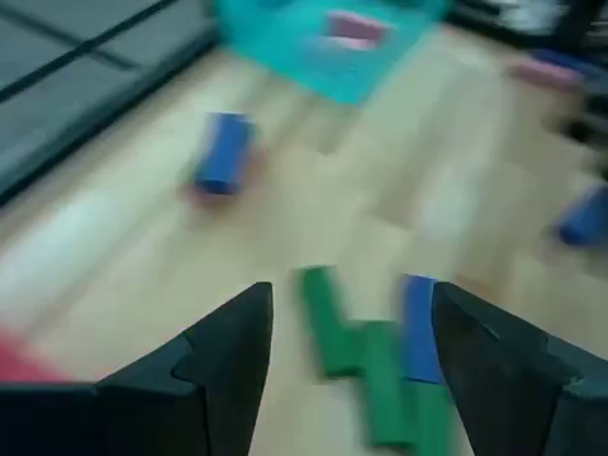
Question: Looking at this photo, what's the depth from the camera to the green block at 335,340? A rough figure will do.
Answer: 259 millimetres

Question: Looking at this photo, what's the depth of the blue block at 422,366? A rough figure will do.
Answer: 254 millimetres

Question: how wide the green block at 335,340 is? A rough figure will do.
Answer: 22 millimetres

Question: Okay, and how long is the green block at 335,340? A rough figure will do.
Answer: 73 millimetres

